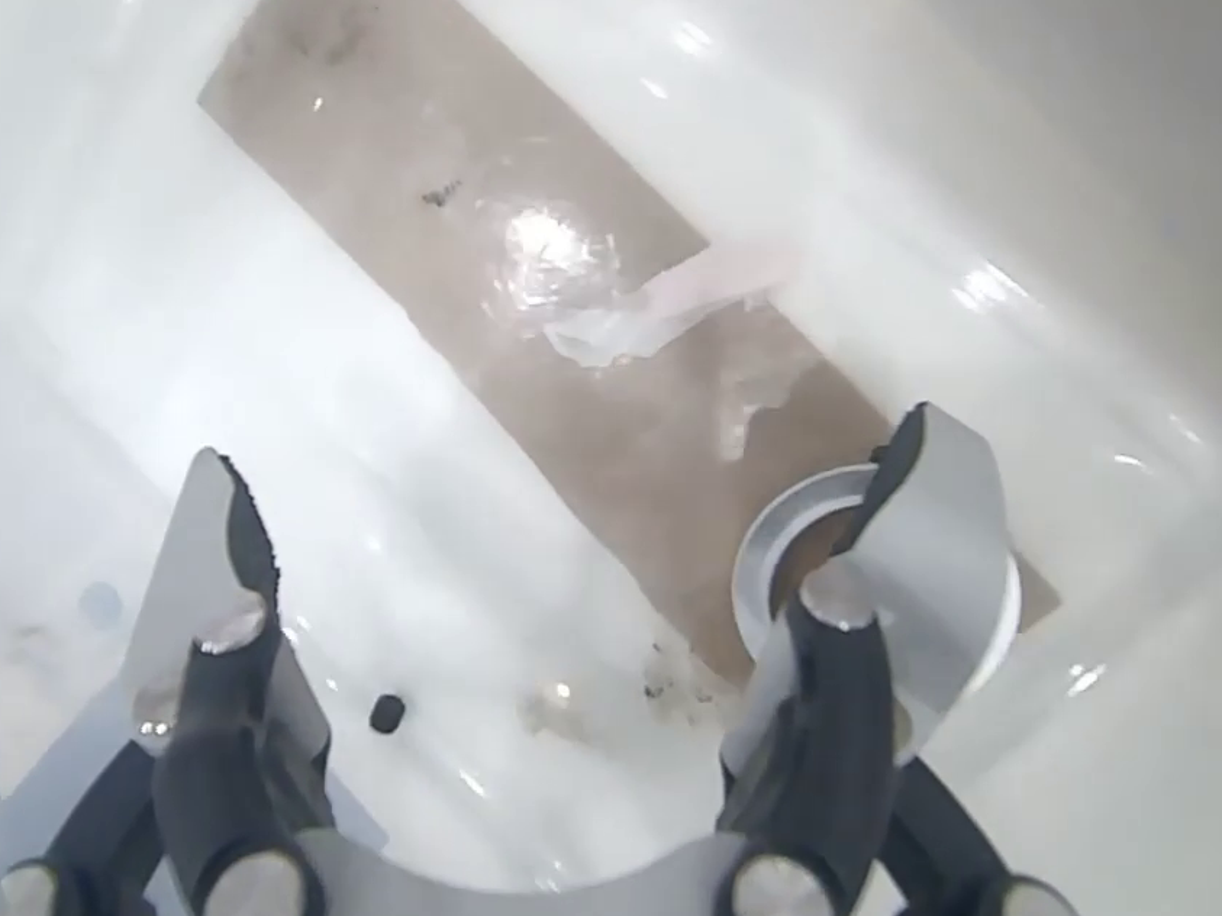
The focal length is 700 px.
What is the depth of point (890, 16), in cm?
12.4
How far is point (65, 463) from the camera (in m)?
0.194
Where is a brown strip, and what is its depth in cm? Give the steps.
Pixel: (448, 170)
Opposite edges: (457, 369), (644, 181)
Span in the image = √((644 − 457)² + (369 − 181)²) = 265 px
Real span ≈ 5.6 cm
Distance = focal length × real span / span in the image = 700 × 5.6 / 265 = 14.8 cm
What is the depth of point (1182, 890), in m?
0.130
